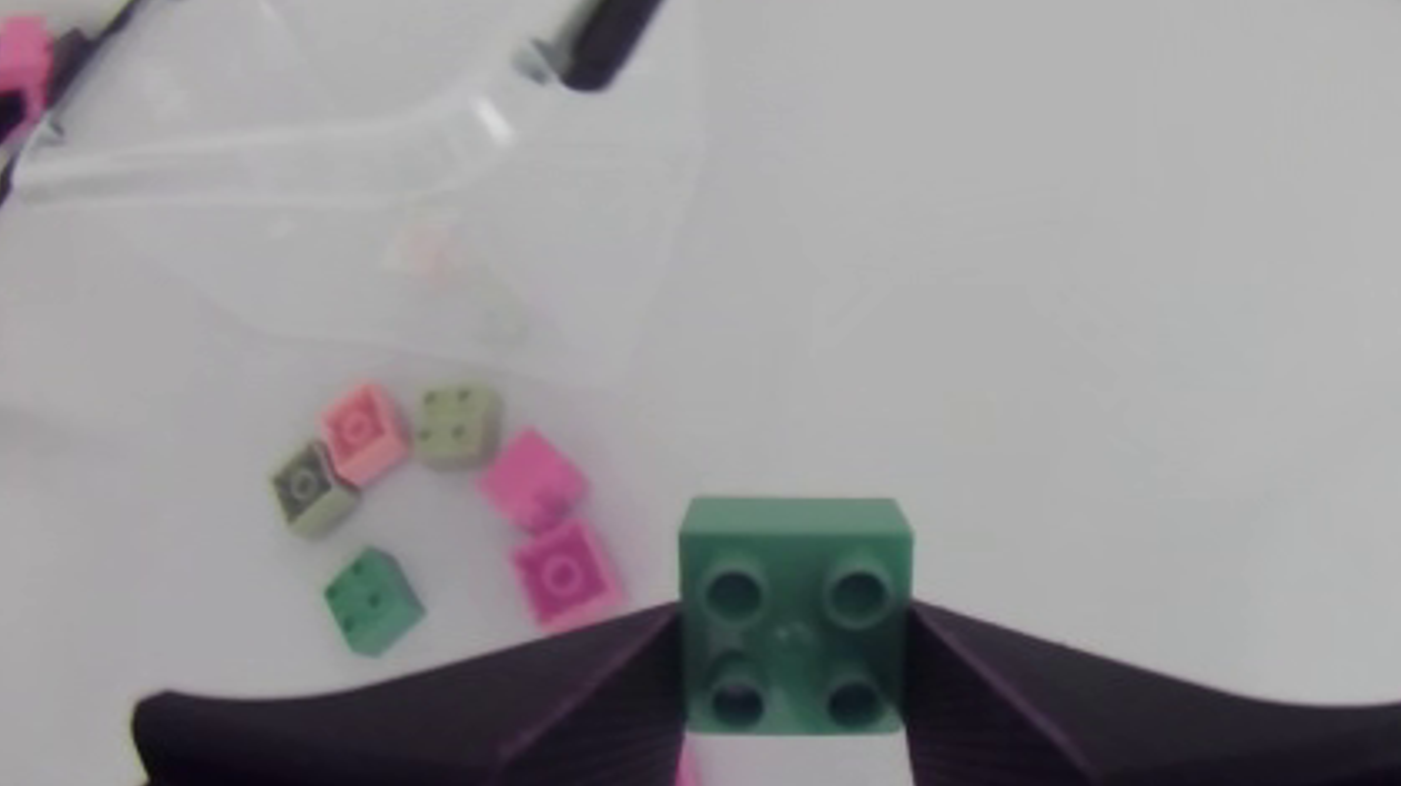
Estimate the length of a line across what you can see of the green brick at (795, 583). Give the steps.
Physical size: about 3.2 cm
Edge pixels: (795, 500), (795, 734)
Size in the image = 734 - 500 = 234 px
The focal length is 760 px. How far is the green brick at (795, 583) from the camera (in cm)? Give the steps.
Depth = focal length * physical size / size in the image = 760 * 3.2 / 234 = 10.4 cm
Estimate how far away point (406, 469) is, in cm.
29.8
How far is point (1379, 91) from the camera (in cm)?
35.8
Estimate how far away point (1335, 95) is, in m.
0.35
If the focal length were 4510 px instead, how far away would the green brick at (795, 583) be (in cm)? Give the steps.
Depth = focal length * physical size / size in the image = 4510 * 3.2 / 234 = 61.7 cm
